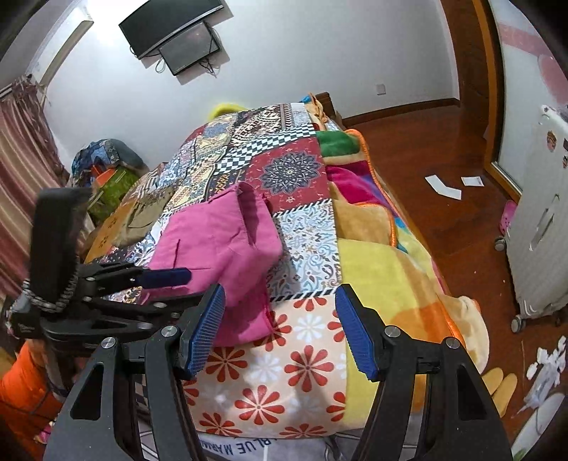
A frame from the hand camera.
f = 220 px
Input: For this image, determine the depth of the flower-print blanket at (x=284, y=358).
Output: 16.9 cm
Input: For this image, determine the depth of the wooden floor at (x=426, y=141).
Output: 112.1 cm
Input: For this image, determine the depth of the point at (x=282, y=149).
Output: 46.3 cm
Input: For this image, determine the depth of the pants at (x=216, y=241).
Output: 25.0 cm
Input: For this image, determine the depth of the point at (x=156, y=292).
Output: 20.1 cm
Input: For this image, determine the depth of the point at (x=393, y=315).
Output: 17.0 cm
